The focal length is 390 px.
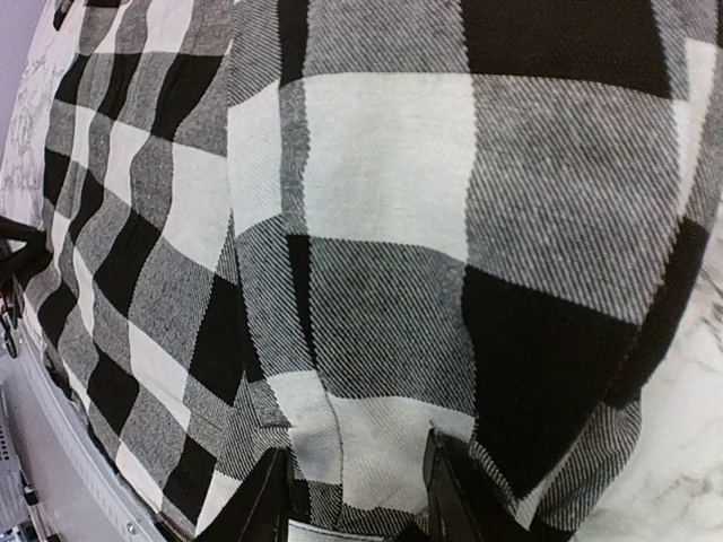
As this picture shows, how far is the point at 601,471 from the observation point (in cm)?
7.1

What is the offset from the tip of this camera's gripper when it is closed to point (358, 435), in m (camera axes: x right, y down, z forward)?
(0.001, -0.011, -0.006)

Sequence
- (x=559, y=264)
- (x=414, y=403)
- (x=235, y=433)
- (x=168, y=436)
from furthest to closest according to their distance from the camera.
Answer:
(x=168, y=436), (x=235, y=433), (x=414, y=403), (x=559, y=264)

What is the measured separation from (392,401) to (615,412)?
5.1cm

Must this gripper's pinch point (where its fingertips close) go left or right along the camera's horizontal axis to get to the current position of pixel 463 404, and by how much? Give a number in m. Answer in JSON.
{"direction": "right", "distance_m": 0.022}

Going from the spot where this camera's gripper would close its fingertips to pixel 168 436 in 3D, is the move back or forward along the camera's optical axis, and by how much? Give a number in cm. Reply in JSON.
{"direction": "forward", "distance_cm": 4.9}

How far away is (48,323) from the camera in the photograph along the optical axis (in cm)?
20.7

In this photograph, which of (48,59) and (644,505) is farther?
(48,59)

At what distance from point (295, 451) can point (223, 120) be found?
0.106m

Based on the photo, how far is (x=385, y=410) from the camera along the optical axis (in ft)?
0.278

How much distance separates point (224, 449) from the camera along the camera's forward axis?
0.118m

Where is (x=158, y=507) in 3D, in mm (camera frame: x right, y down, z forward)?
(-93, 116, 147)

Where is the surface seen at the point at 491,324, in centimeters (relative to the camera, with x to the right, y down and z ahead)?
(2.7, 1.1, 7.0)

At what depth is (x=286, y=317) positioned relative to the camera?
0.091m

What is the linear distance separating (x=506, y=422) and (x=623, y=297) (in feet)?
0.110

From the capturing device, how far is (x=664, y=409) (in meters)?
0.067

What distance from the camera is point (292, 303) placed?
0.295 feet

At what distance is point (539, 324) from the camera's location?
0.065m

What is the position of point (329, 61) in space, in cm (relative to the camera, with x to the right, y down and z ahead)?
(-0.5, -4.6, 7.9)

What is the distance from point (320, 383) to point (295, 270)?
2.7 centimetres

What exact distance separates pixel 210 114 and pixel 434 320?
0.105 meters

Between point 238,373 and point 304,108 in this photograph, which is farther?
point 238,373

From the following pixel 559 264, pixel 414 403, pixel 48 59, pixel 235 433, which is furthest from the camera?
pixel 48 59

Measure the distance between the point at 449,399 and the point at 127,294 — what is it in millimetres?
141

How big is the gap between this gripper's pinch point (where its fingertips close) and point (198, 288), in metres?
0.077

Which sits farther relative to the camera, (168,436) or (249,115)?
(168,436)

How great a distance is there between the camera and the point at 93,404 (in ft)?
0.580
